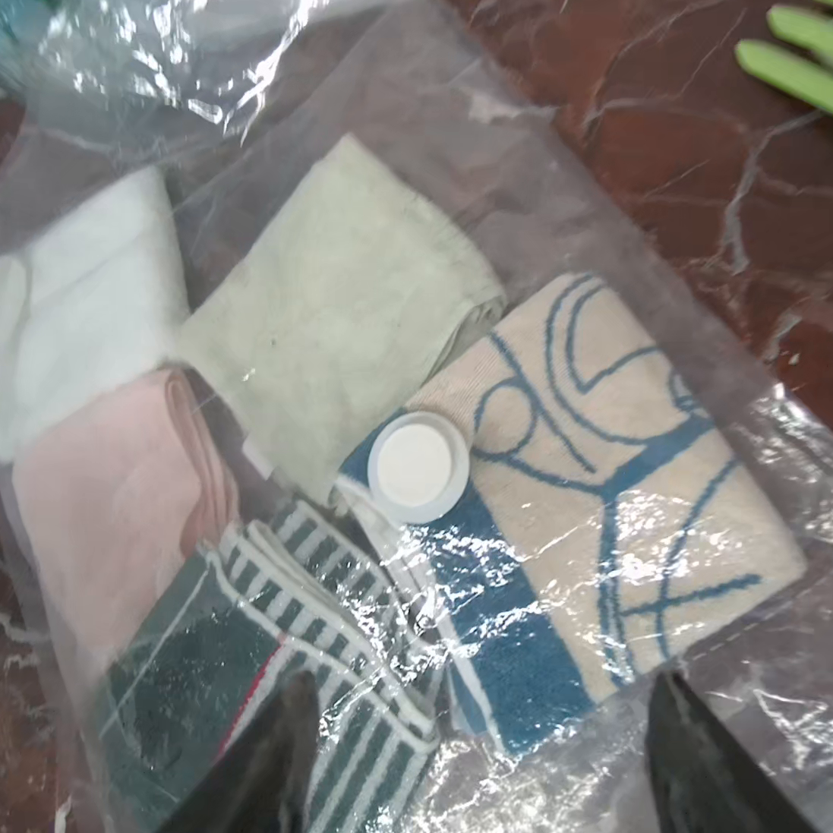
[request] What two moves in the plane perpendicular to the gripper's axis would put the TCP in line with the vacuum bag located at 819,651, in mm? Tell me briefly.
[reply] Move 168 millimeters to the right and 133 millimeters down.
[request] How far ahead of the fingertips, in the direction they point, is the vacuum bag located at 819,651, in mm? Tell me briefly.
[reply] 117 millimeters forward.
